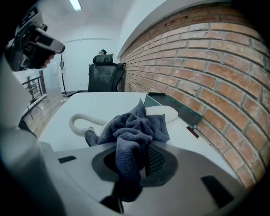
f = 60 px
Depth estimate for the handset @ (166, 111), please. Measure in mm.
154 mm.
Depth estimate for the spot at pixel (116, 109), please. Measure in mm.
291 mm.
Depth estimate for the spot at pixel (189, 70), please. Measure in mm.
227 mm.
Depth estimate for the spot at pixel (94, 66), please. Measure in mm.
781 mm.
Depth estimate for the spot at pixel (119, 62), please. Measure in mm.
2165 mm.
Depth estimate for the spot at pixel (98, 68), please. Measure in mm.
794 mm.
